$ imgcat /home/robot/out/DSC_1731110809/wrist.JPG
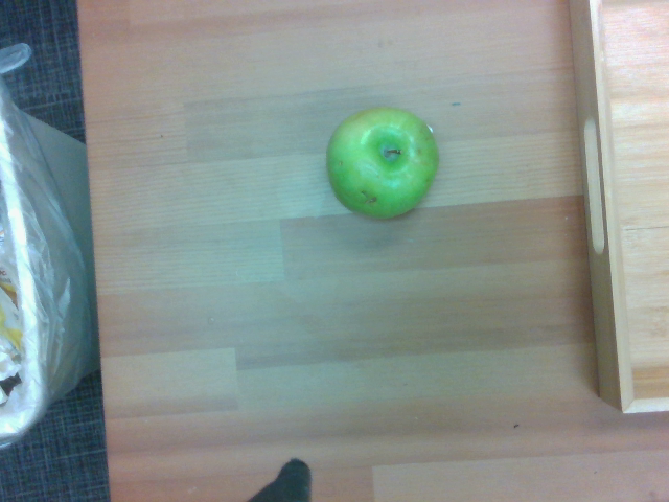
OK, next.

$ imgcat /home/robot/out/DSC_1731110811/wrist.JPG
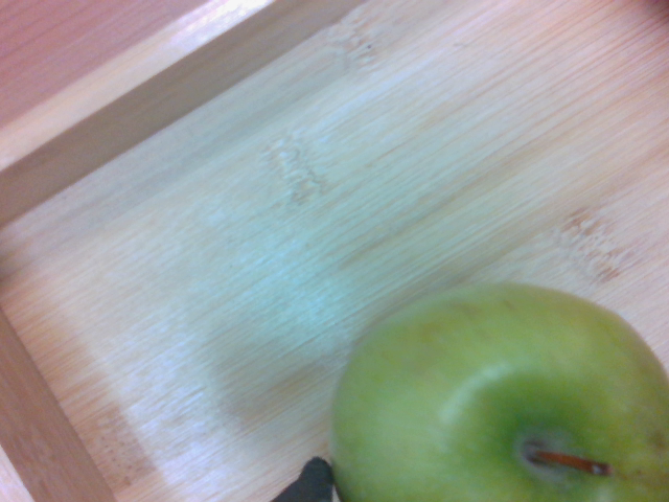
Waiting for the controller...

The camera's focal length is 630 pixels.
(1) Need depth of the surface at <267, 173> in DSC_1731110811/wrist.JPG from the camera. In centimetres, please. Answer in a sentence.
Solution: The depth is 15 centimeters.
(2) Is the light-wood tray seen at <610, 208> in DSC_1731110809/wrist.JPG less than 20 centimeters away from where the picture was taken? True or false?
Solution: False.
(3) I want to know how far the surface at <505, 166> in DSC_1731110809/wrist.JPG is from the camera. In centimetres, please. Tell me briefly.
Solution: Close to 42 centimeters.
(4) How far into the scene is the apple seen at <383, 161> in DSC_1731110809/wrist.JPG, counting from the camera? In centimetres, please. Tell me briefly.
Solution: 38 centimeters.
